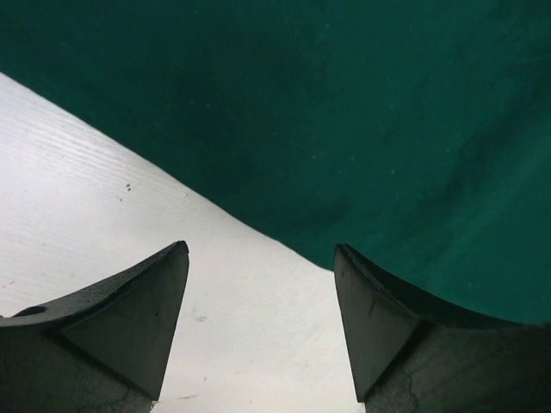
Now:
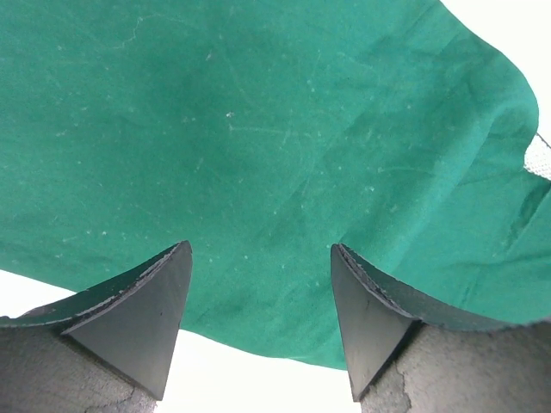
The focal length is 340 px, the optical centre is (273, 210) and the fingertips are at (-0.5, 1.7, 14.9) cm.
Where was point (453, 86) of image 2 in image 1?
out of view
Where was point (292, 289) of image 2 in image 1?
[399, 200]
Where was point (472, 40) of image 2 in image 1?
out of view
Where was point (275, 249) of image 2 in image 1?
[388, 151]
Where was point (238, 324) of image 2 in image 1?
[335, 235]
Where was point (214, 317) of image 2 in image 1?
[309, 225]
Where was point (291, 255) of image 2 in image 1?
[403, 159]
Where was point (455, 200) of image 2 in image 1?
out of view
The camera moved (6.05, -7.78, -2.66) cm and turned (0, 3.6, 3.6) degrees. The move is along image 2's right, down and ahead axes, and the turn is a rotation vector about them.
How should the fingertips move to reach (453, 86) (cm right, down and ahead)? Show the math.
In image 1: out of view, so can't triangulate
Estimated depth ~ 23.2 cm
Right of the camera ~ 12.5 cm
Down from the camera ~ -8.5 cm
From the fingertips = (right, down, depth) - fingertips = (12.5, -8.5, 23.2) - (-0.5, 1.7, 14.9) = (13.0, -10.2, 8.3) cm
Between the fingers? no
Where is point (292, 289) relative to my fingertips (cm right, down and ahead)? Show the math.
In image 1: (399, 200)
Lens distortion: small
With the camera's turn undone = (399, 200) rotated by (0, -3.6, -3.6) degrees = (374, 193)
Disparity in y = 193 - 289 = -96 px
Pixels from centre = 193 - 210 = -17 px
Depth = (focal length * move down - pixels from centre * move ahead) / disparity = (340 * (-7.78) - (-17) * (-2.66)) / (-96) = (-2645.2 - 45.22) / (-96) = -2690.42 / (-96) = 28.0 cm
Right of the camera = (x - centre x) * depth / focal length = (292 - 273) * 28.0 / 340 = 1.6 cm
Down from the camera = (y - centre y) * depth / focal length = (289 - 210) * 28.0 / 340 = 6.5 cm
From the fingertips = (right, down, depth) - fingertips = (1.6, 6.5, 28.0) - (-0.5, 1.7, 14.9) = (2.1, 4.8, 13.1) cm
Between the fingers? no
